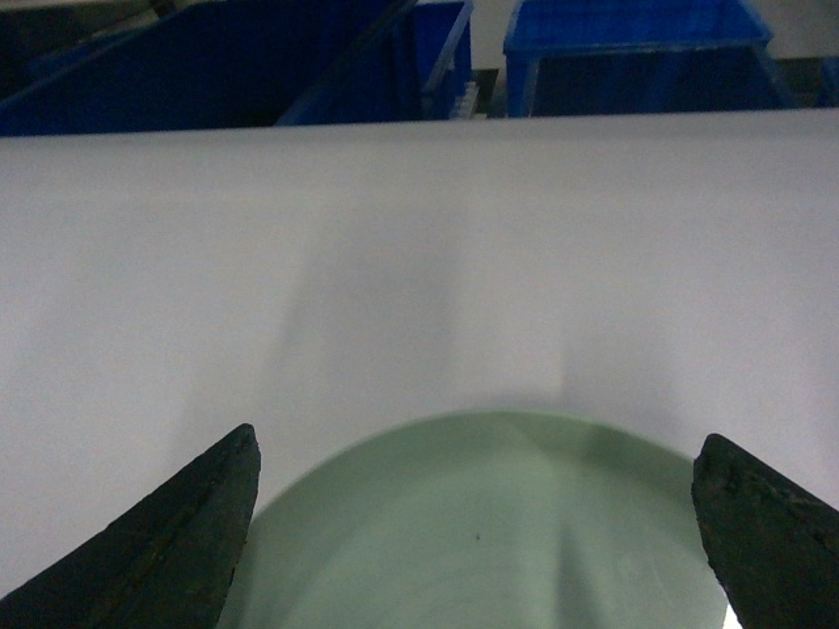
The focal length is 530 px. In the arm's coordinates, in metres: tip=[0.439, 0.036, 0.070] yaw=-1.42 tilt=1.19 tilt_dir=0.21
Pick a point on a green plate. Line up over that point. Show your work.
Green plate: pixel (485, 523)
Going straight down, the gripper lands at: (494, 550)
Error right in the image ≈ -0.002 m
Error up in the image ≈ 0.008 m
Image right, in the arm's axes = (cos(yaw), sin(yaw)) = (cos(-1.42), sin(-1.42)) = (0.150, -0.989)
Image up, in the arm's axes = (-sin(yaw), cos(yaw)) = (0.989, 0.150)
Move = error right × image right + error up × image up = -0.002 × (0.150, -0.989) + 0.008 × (0.989, 0.150) = (0.008, 0.003) m
Goal = tip + move = (0.439, 0.036) + (0.008, 0.003) = (0.447, 0.039) m
Distance to move = √(0.008² + 0.003²) = 0.009 m
Lined up before the move (within 0.02 m)? 0.009 < 0.02, so yes
